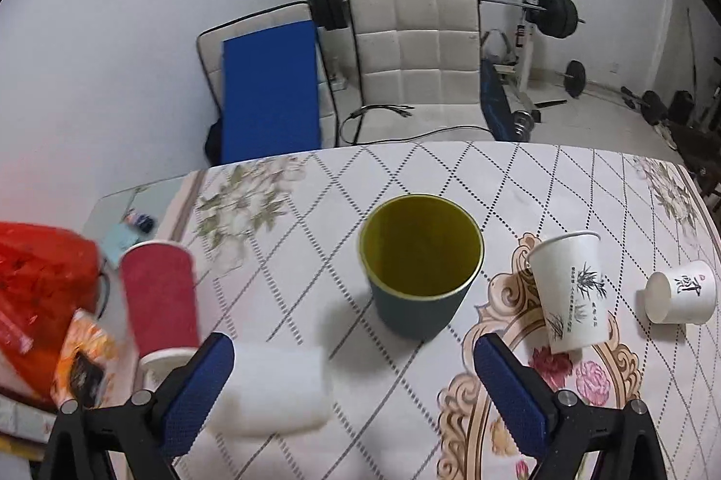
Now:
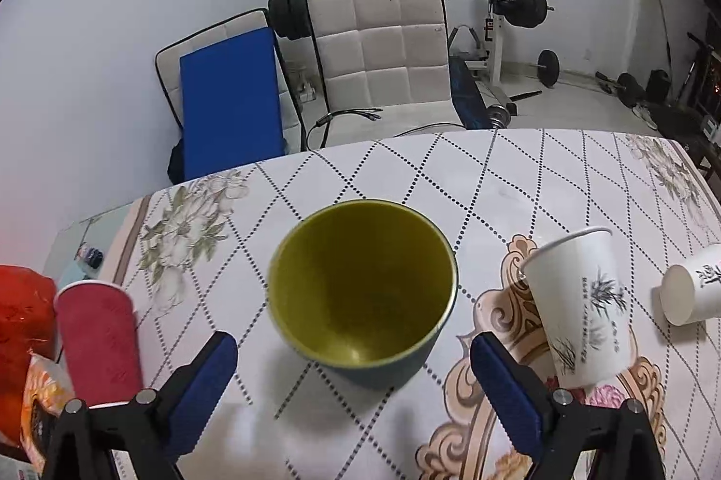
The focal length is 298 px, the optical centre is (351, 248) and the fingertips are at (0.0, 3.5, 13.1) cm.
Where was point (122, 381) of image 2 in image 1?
[186, 330]
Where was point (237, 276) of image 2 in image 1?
[296, 246]
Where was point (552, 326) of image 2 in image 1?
[548, 304]
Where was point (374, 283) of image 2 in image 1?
[418, 255]
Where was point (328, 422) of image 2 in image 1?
[370, 366]
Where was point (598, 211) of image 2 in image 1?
[597, 221]
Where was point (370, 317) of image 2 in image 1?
[410, 284]
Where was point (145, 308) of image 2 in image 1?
[204, 270]
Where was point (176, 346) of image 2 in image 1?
[234, 304]
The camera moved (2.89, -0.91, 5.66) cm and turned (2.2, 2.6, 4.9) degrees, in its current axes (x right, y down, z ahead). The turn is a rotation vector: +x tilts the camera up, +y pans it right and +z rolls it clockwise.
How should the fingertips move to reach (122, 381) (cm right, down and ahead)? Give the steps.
Match in image 1: (186, 330)
Lens distortion: too large to triangulate
Estimated depth ~ 16.1 cm
Right of the camera ~ -17.8 cm
Down from the camera ~ 10.3 cm
Offset = (right, down, depth) - fingertips = (-17.8, 10.3, 16.1) - (0.0, 3.5, 13.1) = (-17.8, 6.8, 3.0) cm
Would closing now pinch that exact spot? no
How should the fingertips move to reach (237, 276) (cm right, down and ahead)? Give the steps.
Match in image 1: (296, 246)
Lens distortion: too large to triangulate
Estimated depth ~ 24.4 cm
Right of the camera ~ -9.9 cm
Down from the camera ~ 2.4 cm
Offset = (right, down, depth) - fingertips = (-9.9, 2.4, 24.4) - (0.0, 3.5, 13.1) = (-9.9, -1.1, 11.3) cm
Would closing now pinch that exact spot? no
